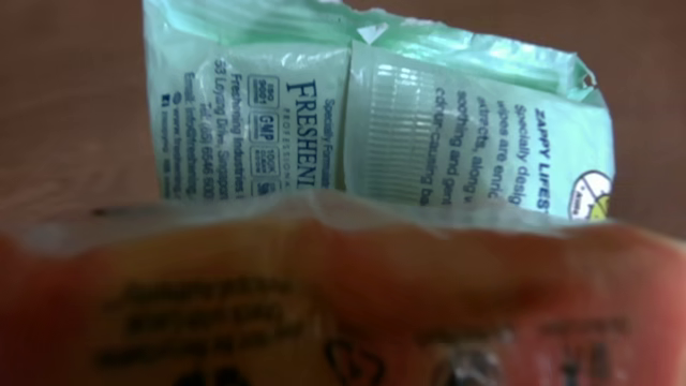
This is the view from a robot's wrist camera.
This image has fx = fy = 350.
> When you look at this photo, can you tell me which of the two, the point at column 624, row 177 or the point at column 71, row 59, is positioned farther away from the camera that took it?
The point at column 624, row 177 is more distant.
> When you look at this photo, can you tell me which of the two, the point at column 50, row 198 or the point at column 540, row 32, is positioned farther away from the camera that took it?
The point at column 540, row 32 is more distant.
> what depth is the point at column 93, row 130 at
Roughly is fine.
Looks like 397 mm.
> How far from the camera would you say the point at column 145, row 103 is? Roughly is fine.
It's 409 mm away.
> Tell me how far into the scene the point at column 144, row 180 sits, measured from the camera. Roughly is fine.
397 mm, roughly.
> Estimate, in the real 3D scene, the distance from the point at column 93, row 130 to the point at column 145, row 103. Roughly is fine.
approx 64 mm
